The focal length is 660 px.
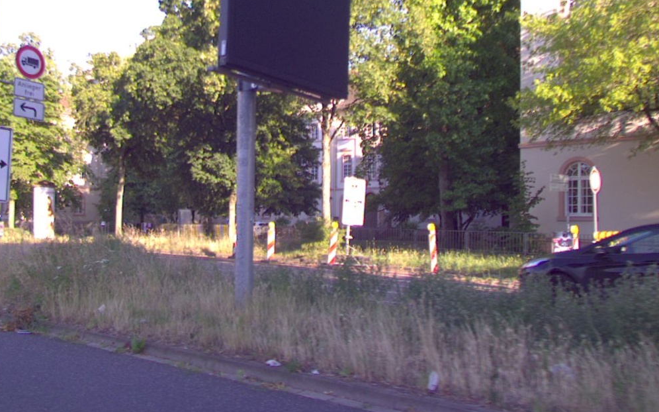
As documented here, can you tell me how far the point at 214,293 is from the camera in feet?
25.8

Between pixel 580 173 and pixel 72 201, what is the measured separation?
48.8m

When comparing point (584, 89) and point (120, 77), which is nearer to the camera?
point (584, 89)

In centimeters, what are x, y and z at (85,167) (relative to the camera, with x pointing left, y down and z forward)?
(2394, -360, 6239)

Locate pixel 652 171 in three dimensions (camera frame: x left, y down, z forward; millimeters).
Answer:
(-11564, -1224, 25334)

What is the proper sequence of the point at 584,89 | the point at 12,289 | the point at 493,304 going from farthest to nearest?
the point at 584,89 → the point at 12,289 → the point at 493,304

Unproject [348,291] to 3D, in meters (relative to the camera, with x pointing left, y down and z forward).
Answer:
(-0.21, 1.02, 8.18)

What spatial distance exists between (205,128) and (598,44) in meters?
19.8

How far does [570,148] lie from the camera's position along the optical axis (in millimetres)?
27324

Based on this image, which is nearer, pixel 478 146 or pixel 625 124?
pixel 625 124

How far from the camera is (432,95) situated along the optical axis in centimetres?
2969

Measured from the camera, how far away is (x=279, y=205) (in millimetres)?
36970

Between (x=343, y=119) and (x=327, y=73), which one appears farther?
(x=343, y=119)

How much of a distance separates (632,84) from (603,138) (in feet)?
8.00

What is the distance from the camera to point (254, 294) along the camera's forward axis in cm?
780

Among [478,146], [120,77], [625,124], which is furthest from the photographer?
[478,146]

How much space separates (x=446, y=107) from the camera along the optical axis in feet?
97.5

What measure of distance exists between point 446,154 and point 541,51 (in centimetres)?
845

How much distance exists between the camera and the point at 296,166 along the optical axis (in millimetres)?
39734

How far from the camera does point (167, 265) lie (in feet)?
30.2

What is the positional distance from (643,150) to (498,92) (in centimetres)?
1253

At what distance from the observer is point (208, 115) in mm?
31587

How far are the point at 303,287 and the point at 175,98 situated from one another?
740 inches
